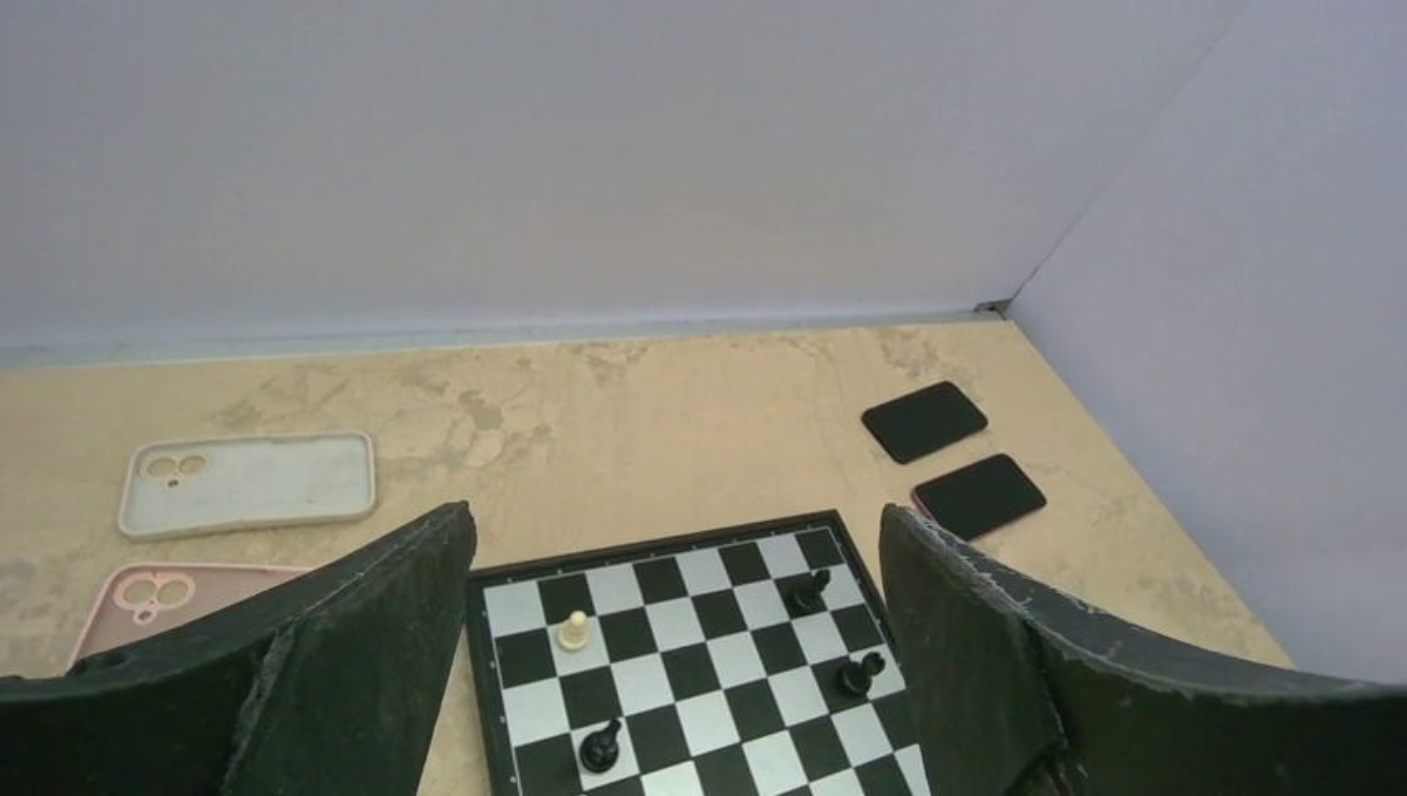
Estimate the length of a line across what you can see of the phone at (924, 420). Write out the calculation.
Actual size ≈ 6.9 cm
Endpoints: (913, 393), (937, 450)
Size in pixels = sqrt((937 - 913)^2 + (450 - 393)^2) = 62 px
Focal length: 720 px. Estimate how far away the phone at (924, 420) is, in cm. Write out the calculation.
Depth = focal length * actual size / size in pixels = 720 * 6.9 / 62 = 80.1 cm
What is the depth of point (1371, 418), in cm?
64.9
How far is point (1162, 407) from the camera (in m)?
0.816
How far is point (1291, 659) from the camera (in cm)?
70.0
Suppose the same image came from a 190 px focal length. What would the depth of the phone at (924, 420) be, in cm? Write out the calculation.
Depth = focal length * actual size / size in pixels = 190 * 6.9 / 62 = 21.1 cm
